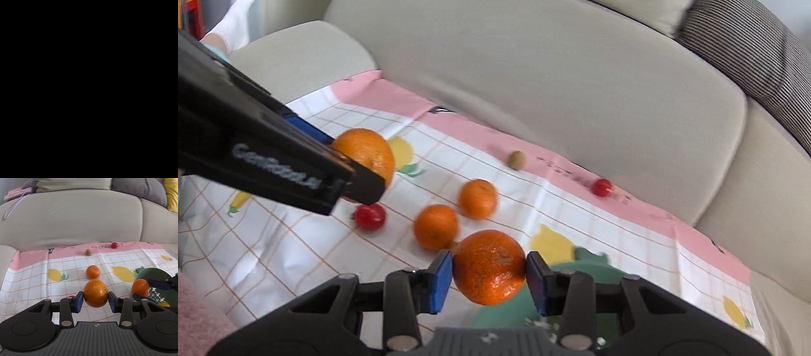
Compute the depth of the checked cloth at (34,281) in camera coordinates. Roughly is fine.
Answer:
The camera sees the checked cloth at (34,281) at a depth of 326 mm.
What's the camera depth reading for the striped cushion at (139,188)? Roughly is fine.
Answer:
Along the camera's viewing axis, the striped cushion at (139,188) is 434 mm out.
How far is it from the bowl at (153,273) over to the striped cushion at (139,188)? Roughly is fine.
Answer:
The straight-line distance between the bowl at (153,273) and the striped cushion at (139,188) is 539 mm.
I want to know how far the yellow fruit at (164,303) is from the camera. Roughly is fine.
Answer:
The depth of the yellow fruit at (164,303) is 236 mm.
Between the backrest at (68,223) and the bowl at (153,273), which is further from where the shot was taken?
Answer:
Out of the bowl at (153,273) and the backrest at (68,223), the one further from the camera is the backrest.
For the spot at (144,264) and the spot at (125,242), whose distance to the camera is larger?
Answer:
Between the spot at (144,264) and the spot at (125,242), the more distant from the lens is the spot at (125,242).
